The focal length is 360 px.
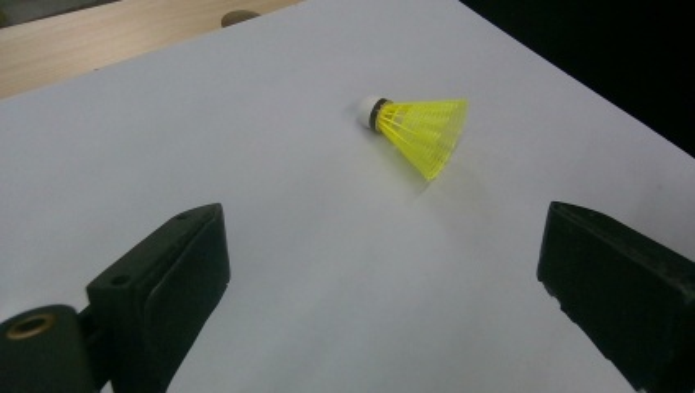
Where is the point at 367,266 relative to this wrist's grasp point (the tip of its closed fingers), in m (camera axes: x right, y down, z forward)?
(0.003, 0.038, 0.120)

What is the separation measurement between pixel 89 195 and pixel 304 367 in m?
0.166

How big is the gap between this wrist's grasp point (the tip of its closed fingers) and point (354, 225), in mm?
135

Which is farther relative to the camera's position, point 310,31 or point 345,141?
point 310,31

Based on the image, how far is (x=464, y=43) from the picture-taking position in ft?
1.323

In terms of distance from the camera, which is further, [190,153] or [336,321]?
[190,153]

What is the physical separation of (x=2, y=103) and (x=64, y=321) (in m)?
0.267

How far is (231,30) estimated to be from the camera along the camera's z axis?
325 millimetres

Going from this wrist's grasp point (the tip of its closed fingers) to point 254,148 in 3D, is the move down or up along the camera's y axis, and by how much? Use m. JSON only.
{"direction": "up", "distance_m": 0.044}

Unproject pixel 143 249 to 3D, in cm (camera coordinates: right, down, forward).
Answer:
(-4.1, 1.1, 7.1)

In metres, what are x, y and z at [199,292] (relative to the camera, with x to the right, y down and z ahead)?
(-0.033, 0.021, 0.078)

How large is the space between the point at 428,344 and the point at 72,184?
0.239 metres

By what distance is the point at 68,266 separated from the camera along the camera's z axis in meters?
0.193

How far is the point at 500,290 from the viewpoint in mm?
246

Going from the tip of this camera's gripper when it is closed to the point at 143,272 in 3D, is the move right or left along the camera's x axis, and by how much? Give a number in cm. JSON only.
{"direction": "left", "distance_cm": 4.6}

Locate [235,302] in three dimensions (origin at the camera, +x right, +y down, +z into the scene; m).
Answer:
(-0.065, 0.060, 0.204)

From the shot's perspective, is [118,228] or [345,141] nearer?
[118,228]

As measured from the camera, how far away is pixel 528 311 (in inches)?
9.55

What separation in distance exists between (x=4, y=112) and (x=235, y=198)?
0.160 metres

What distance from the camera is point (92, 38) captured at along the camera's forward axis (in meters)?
0.310

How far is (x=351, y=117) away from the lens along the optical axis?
303 millimetres

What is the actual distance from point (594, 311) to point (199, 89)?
289 millimetres

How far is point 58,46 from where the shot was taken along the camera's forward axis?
297 mm

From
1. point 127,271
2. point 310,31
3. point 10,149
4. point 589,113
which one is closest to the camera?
point 127,271

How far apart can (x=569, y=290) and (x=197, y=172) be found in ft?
0.742

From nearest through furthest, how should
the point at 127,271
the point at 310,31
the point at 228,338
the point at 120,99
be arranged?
the point at 127,271, the point at 228,338, the point at 120,99, the point at 310,31

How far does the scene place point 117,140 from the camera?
24.0cm
